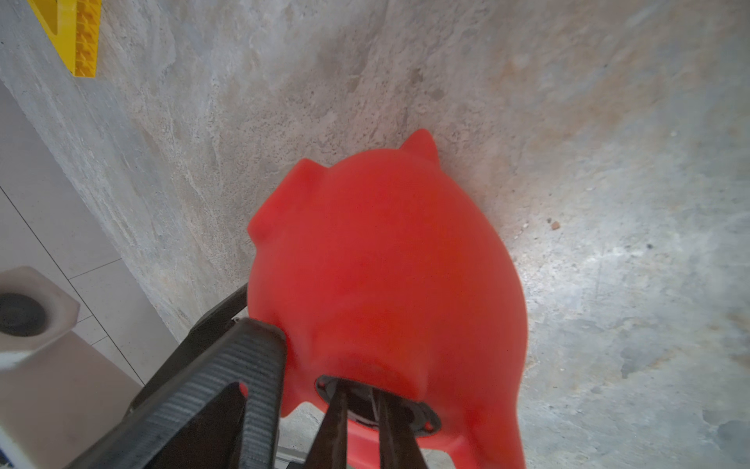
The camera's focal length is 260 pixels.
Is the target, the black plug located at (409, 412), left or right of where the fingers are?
right
